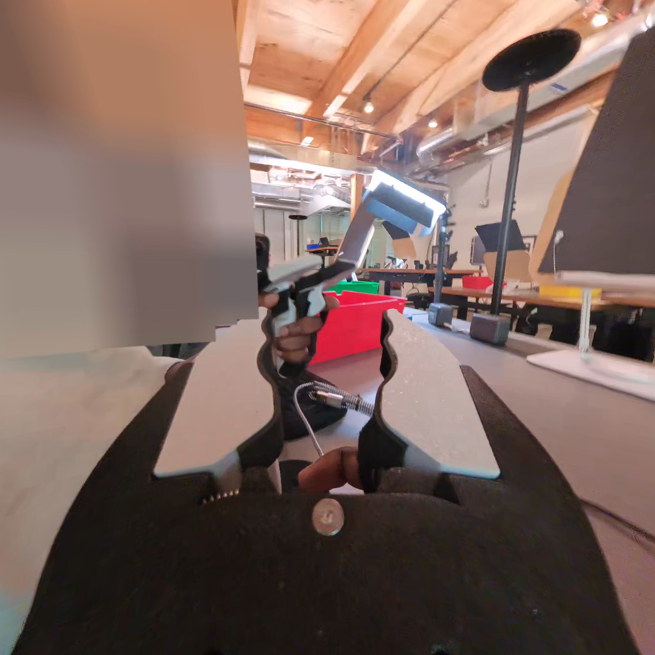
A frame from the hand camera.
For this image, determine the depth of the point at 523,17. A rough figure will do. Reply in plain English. I'd estimate 265 cm.
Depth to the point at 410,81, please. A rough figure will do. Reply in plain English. Roughly 387 cm from the viewpoint.
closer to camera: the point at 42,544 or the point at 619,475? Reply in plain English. Pretty sure it's the point at 42,544.
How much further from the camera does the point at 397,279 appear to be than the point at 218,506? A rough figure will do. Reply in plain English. The point at 397,279 is farther by 295 cm.
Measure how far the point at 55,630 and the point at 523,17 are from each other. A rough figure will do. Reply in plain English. It's about 444 cm.
